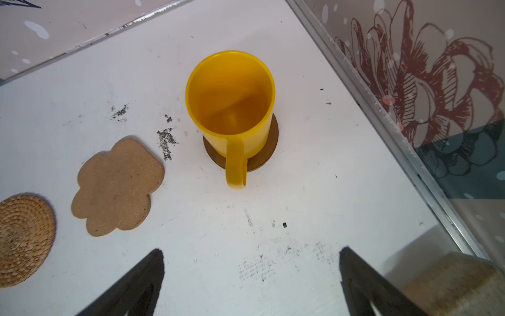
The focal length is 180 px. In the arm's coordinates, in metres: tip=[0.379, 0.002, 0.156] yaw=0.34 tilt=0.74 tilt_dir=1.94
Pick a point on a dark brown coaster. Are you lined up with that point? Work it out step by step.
Dark brown coaster: at (260, 158)
Where the gripper would land if lowered straight down: (254, 229)
Error right in the image ≈ 0.007 m
Error up in the image ≈ 0.087 m
Image right, in the arm's axes = (cos(yaw), sin(yaw)) = (cos(0.34), sin(0.34)) = (0.943, 0.333)
Image up, in the arm's axes = (-sin(yaw), cos(yaw)) = (-0.333, 0.943)
Move = error right · image right + error up · image up = 0.007 · (0.943, 0.333) + 0.087 · (-0.333, 0.943) = (-0.022, 0.084) m
Goal = tip + move = (0.379, 0.002) + (-0.022, 0.084) = (0.357, 0.086) m
Length of the move = √((-0.022)² + 0.084²) = 0.087 m
Lined up (within 0.02 m)? 0.087 ≥ 0.02, so no
